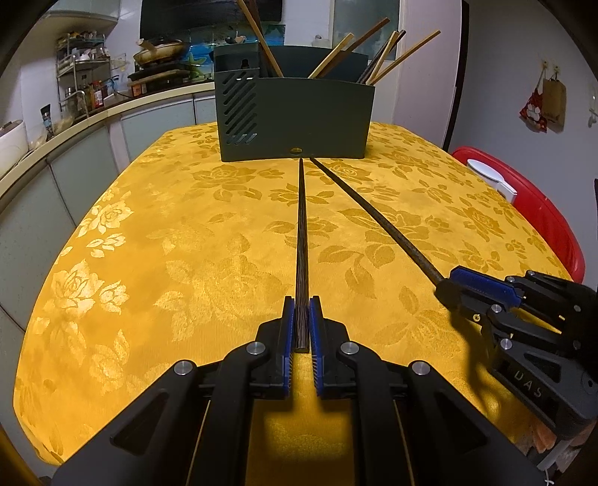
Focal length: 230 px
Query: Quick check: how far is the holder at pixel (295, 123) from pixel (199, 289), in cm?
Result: 23.5 cm
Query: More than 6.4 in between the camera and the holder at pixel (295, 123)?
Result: Yes
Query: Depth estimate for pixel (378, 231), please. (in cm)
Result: 18.9 cm
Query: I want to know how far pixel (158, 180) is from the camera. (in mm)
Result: 253 mm
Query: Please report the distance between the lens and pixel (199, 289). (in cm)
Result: 13.8 cm
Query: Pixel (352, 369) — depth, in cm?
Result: 7.2 cm
